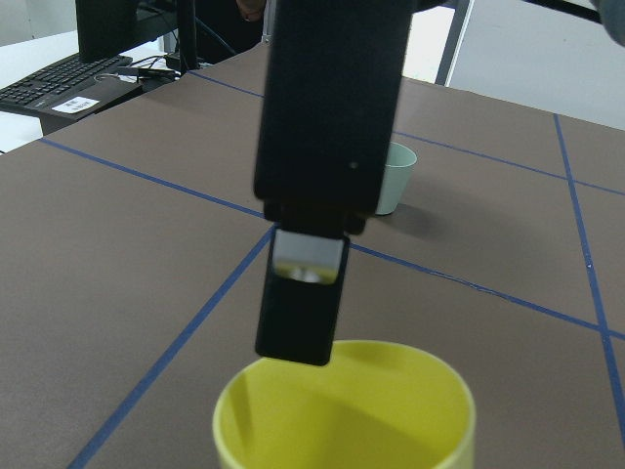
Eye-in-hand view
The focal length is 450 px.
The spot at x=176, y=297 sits 46.1 cm from the camera.
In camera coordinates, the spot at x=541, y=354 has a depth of 46.6 cm.
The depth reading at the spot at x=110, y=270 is 47.9 cm.
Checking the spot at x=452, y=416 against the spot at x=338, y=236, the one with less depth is the spot at x=338, y=236.
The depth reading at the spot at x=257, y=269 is 51.2 cm.
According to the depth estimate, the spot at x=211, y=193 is 62.3 cm from the camera.
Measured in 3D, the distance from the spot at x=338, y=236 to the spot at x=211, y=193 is 52.4 cm.
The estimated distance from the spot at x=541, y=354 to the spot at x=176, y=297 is 37.9 cm.
